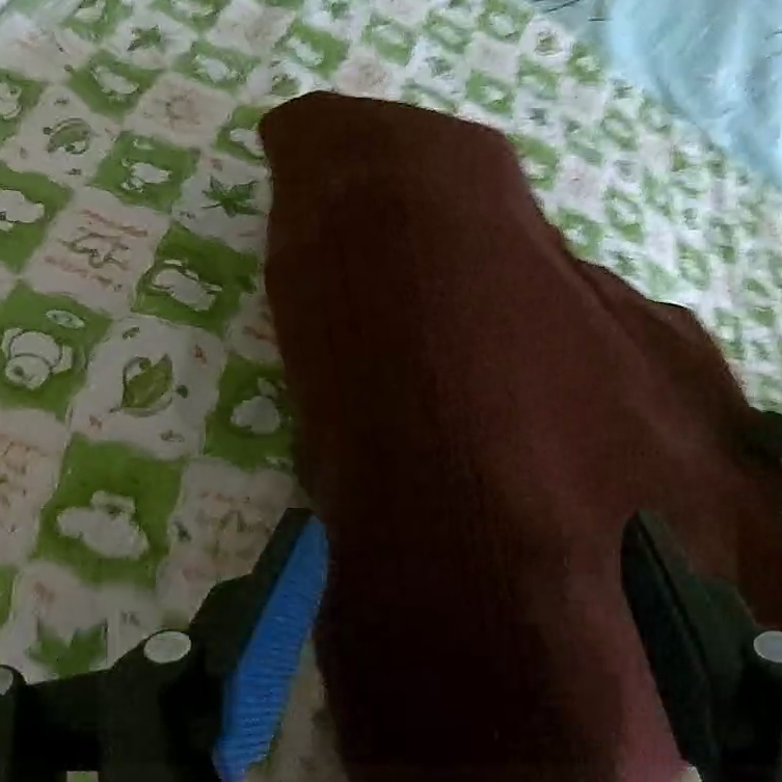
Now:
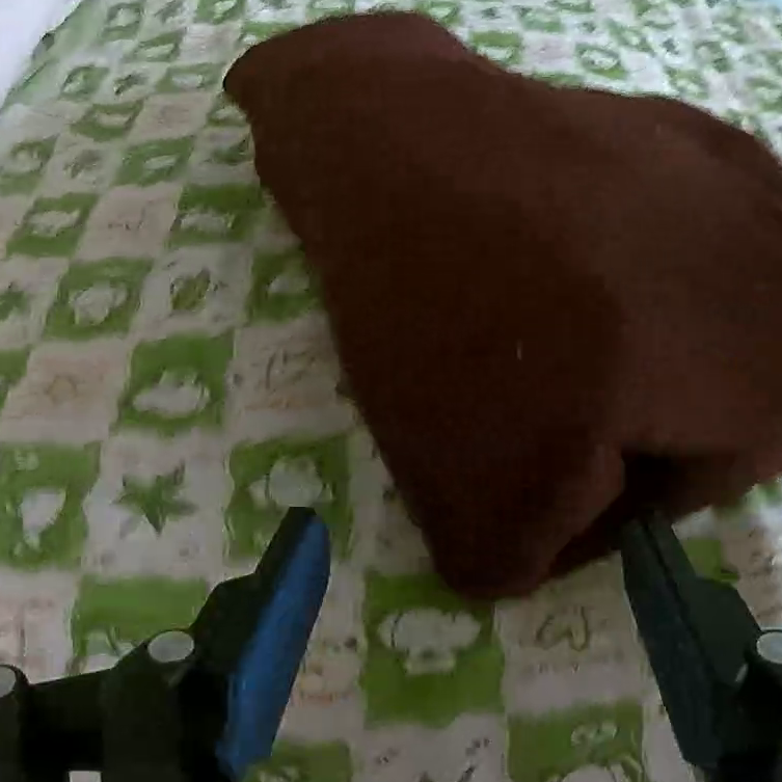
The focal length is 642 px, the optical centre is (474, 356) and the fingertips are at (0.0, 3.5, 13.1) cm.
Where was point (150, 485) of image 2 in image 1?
[67, 643]
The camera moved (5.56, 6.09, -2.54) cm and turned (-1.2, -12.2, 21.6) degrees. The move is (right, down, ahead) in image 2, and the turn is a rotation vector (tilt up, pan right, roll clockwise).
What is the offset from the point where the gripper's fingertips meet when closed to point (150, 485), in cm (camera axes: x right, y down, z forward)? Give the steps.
Match in image 1: (67, 643)
Lens distortion: too large to triangulate
Depth by eye ~ 17.4 cm
Right of the camera ~ -9.8 cm
Down from the camera ~ 3.9 cm
Offset = (right, down, depth) - fingertips = (-9.8, 3.9, 17.4) - (0.0, 3.5, 13.1) = (-9.8, 0.4, 4.3) cm
Is that point where the fingertips would close? no
